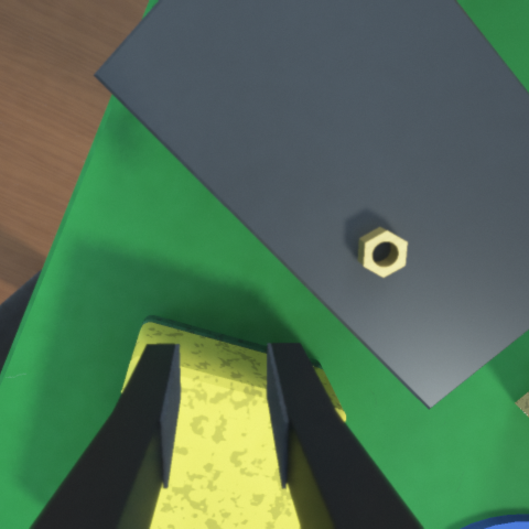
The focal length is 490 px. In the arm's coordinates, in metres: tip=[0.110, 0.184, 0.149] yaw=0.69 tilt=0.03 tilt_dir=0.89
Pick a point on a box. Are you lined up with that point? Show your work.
Box: pixel (364, 158)
Where the gripper would land: (217, 288)
Gap right in the image: about 0.034 m
Gap up in the image: about 0.047 m
Image right, in the arm's axes = (cos(yaw), sin(yaw)) = (cos(0.69), sin(0.69)) = (0.771, 0.637)
Image up, in the arm's axes = (-sin(yaw), cos(yaw)) = (-0.637, 0.771)
Move = gap right * image right + gap up * image up = 0.034 * (0.771, 0.637) + 0.047 * (-0.637, 0.771) = (-0.004, 0.058) m
Goal = tip + move = (0.110, 0.184) + (-0.004, 0.058) = (0.106, 0.242) m
Length of the move = sqrt((-0.004)^2 + 0.058^2) = 0.058 m
Lined up (within 0.02 m)? 0.058 >= 0.02, so no
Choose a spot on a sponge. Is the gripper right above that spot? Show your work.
Sponge: pixel (222, 433)
Where the gripper would land: (217, 288)
Gap right in the image: about 0.000 m
Gap up in the image: about -0.034 m
Image right, in the arm's axes = (cos(yaw), sin(yaw)) = (cos(0.69), sin(0.69)) = (0.771, 0.637)
Image up, in the arm's axes = (-sin(yaw), cos(yaw)) = (-0.637, 0.771)
Move = gap right * image right + gap up * image up = 0.000 * (0.771, 0.637) + (-0.034) * (-0.637, 0.771) = (0.022, -0.026) m
Goal = tip + move = (0.110, 0.184) + (0.022, -0.026) = (0.132, 0.158) m
Length of the move = sqrt(0.022^2 + (-0.026)^2) = 0.034 m
Lined up (within 0.02 m)? 0.034 >= 0.02, so no
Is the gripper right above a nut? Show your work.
Nut: pixel (390, 260)
Where the gripper would land: (217, 288)
Gap right in the image: about 0.040 m
Gap up in the image: about 0.024 m
Image right, in the arm's axes = (cos(yaw), sin(yaw)) = (cos(0.69), sin(0.69)) = (0.771, 0.637)
Image up, in the arm's axes = (-sin(yaw), cos(yaw)) = (-0.637, 0.771)
Move = gap right * image right + gap up * image up = 0.040 * (0.771, 0.637) + 0.024 * (-0.637, 0.771) = (0.016, 0.044) m
Goal = tip + move = (0.110, 0.184) + (0.016, 0.044) = (0.126, 0.228) m
Length of the move = sqrt(0.016^2 + 0.044^2) = 0.047 m
Lined up (within 0.02 m)? 0.047 >= 0.02, so no
